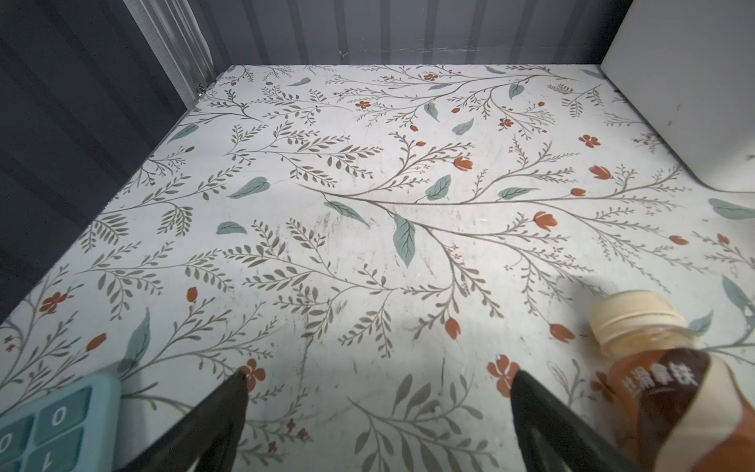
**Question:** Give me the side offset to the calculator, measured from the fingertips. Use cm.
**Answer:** left: 12.1 cm

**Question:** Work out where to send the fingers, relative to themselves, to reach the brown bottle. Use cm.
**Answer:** right: 11.0 cm, down: 0.6 cm and back: 0.6 cm

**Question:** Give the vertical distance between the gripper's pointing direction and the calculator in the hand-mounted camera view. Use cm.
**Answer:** down: 2.9 cm

